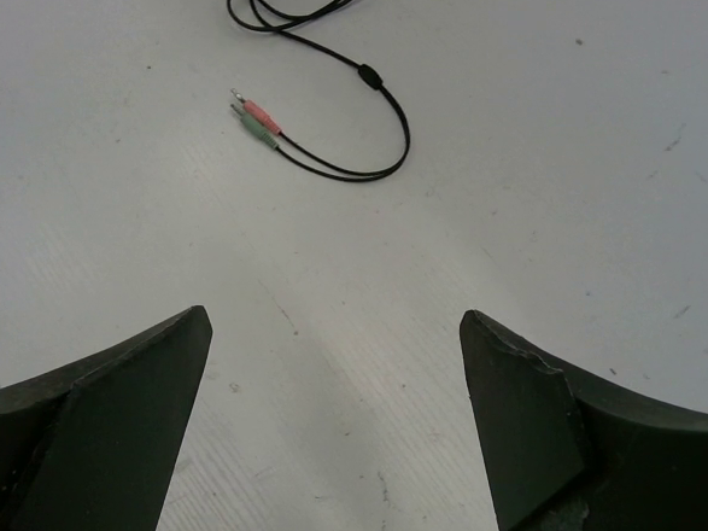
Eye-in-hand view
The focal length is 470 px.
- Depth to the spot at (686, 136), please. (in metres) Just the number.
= 0.358
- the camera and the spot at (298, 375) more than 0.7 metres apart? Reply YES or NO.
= NO
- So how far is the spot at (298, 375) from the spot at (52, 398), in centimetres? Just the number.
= 21.1
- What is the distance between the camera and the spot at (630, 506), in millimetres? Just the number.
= 65
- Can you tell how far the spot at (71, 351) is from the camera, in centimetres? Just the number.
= 27.7
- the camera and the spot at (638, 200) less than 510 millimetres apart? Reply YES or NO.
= YES
